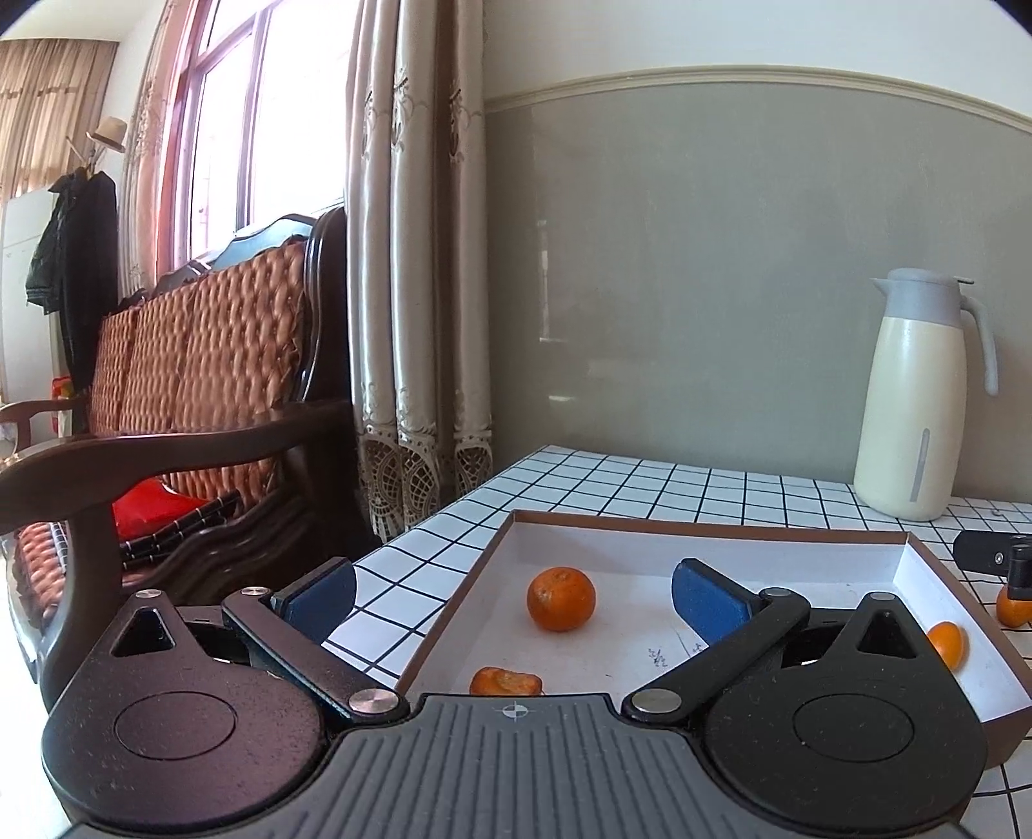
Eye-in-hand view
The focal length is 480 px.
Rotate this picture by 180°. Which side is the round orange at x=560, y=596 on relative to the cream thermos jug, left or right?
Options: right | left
right

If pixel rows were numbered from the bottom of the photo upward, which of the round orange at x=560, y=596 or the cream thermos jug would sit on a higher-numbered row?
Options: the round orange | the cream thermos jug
the cream thermos jug

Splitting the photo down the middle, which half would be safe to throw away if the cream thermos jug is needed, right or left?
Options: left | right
left

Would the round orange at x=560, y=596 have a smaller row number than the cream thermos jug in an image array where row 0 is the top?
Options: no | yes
no

